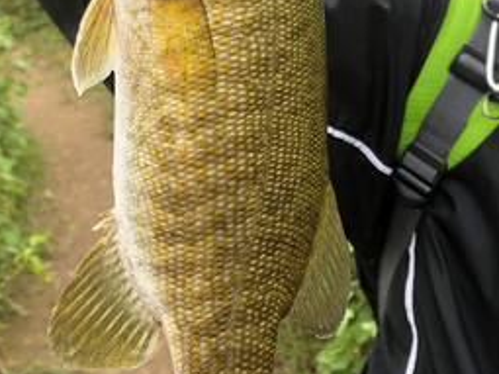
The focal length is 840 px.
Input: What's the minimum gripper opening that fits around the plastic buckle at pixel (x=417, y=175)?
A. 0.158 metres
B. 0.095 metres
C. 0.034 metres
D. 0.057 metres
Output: C.
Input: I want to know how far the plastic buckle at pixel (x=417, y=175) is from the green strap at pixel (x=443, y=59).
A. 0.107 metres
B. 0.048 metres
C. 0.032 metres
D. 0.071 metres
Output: D.
